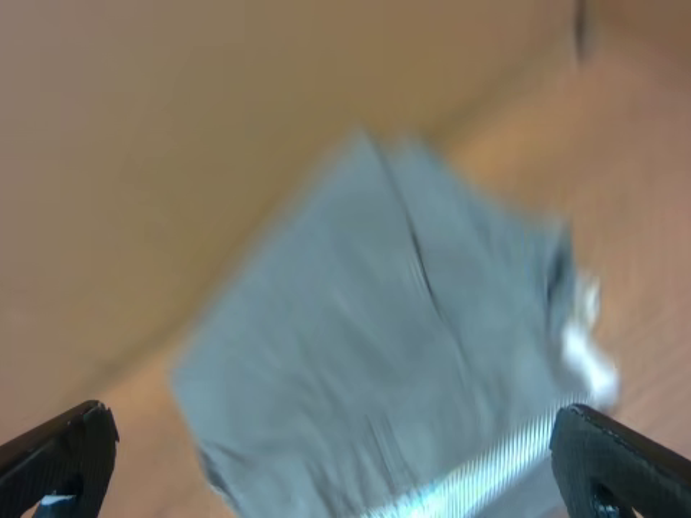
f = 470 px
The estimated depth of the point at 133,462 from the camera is 457 millimetres.
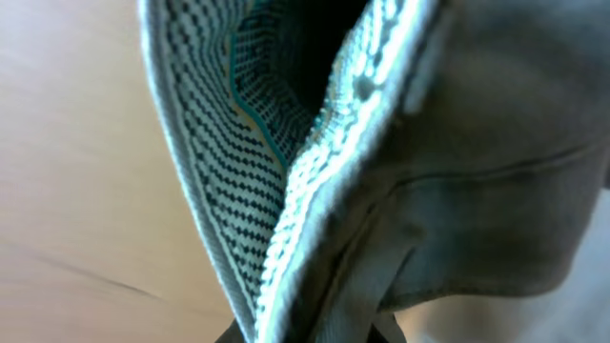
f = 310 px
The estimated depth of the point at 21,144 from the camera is 237 millimetres.
